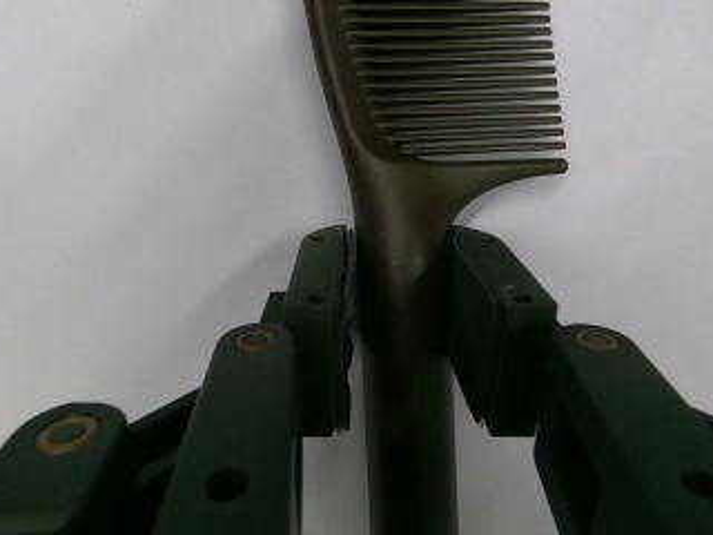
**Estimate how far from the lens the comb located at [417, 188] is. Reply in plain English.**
The camera is separated from the comb located at [417, 188] by 3.6 inches.

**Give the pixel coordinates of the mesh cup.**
I don't see any mesh cup in this image.

